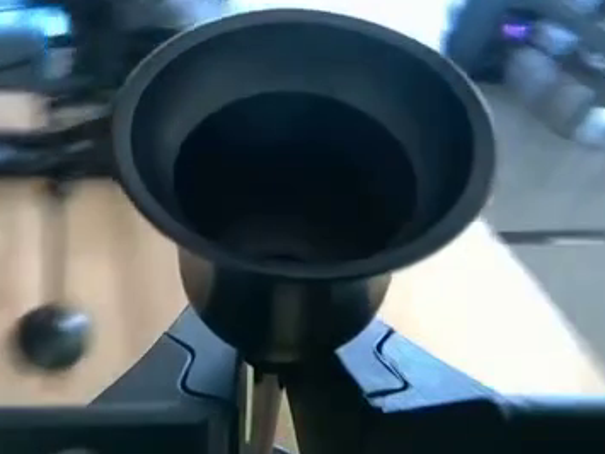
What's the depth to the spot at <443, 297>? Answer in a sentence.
From the viewpoint of this photo, the spot at <443, 297> is 18.4 in away.

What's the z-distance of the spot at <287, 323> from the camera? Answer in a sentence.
The spot at <287, 323> lies at roughly 2.7 in from the camera.

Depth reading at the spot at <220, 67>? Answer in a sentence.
In this image, the depth of the spot at <220, 67> is roughly 3.4 in.

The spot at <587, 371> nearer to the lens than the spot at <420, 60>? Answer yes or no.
no

